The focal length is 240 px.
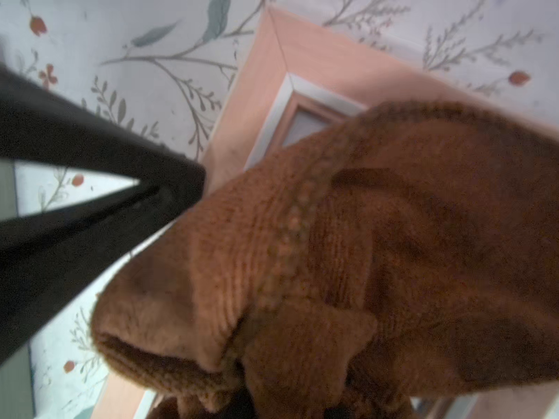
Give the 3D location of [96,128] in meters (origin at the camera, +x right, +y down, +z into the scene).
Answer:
(-0.041, -0.017, 0.054)

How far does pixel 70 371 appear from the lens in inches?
5.36

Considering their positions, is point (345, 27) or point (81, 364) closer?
point (345, 27)

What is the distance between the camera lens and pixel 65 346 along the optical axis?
5.35 inches

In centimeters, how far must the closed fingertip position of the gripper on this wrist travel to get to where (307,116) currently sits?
8.7

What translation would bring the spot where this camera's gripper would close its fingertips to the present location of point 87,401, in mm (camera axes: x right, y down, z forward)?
(-110, 51, 39)

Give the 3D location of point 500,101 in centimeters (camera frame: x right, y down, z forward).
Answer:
(8.8, -4.0, 9.1)

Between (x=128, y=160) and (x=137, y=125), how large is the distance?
0.237 ft

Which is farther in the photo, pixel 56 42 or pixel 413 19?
pixel 56 42

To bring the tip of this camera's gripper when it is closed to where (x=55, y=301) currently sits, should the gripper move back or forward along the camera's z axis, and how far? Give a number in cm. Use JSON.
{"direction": "back", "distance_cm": 3.7}

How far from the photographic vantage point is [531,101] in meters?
0.088

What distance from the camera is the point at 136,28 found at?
0.388 feet

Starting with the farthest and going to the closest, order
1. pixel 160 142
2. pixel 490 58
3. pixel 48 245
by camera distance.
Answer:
1. pixel 160 142
2. pixel 490 58
3. pixel 48 245

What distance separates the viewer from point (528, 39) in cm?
8.8

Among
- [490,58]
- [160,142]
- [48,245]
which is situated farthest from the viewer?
[160,142]

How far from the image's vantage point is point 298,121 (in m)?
0.102

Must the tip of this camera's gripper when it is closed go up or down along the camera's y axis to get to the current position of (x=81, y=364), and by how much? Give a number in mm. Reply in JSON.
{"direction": "down", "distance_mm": 32}

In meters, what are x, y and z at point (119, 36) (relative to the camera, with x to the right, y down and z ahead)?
(-0.082, -0.083, 0.120)

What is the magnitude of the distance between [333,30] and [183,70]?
72 millimetres

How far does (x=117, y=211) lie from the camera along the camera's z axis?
75 mm

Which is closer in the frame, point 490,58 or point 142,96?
point 490,58

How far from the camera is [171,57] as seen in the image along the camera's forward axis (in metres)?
0.116

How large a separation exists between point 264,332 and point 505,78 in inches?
4.90

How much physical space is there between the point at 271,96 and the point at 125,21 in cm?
9.0

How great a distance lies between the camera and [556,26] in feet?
0.281
